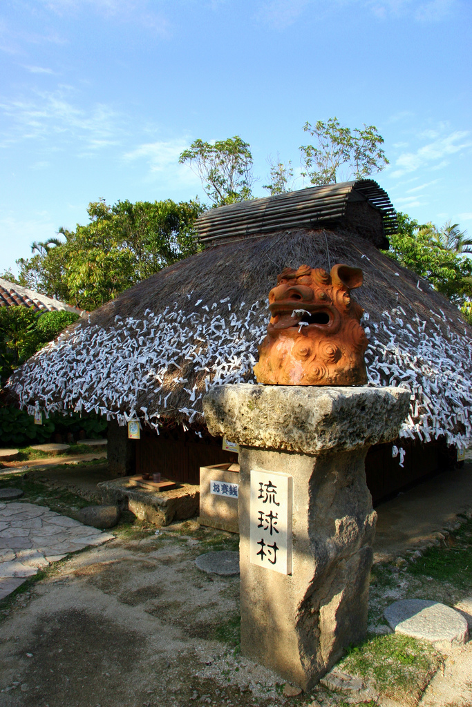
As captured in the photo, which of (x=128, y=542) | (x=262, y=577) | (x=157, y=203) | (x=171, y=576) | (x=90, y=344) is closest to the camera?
(x=262, y=577)

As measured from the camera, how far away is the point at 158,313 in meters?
6.97

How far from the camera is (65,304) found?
52.6 feet

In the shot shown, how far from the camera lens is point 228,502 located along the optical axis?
18.1 ft

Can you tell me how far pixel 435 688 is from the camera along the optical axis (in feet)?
9.20

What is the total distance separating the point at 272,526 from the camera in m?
2.83

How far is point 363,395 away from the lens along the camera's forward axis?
2639 mm

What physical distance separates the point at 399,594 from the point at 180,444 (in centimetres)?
373

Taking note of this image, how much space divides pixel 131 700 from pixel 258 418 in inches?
70.3

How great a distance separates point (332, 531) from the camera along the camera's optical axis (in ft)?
9.43

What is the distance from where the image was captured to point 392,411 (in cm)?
290

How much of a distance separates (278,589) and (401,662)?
38.5 inches

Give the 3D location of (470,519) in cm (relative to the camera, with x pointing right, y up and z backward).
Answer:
(308, -218, -615)

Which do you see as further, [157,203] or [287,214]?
[157,203]

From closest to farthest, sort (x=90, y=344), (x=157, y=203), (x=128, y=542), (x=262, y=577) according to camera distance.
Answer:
(x=262, y=577)
(x=128, y=542)
(x=90, y=344)
(x=157, y=203)

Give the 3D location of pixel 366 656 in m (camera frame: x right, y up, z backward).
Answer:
(0.84, -1.96, -3.04)

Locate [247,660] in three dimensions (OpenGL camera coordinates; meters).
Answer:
(0.08, -1.98, -3.02)

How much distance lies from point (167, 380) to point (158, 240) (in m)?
9.07

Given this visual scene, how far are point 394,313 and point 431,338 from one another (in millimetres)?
552

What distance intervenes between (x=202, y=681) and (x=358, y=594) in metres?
1.11

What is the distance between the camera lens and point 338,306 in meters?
3.13

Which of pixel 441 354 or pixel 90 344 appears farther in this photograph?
pixel 90 344

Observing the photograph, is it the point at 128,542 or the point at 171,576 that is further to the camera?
the point at 128,542
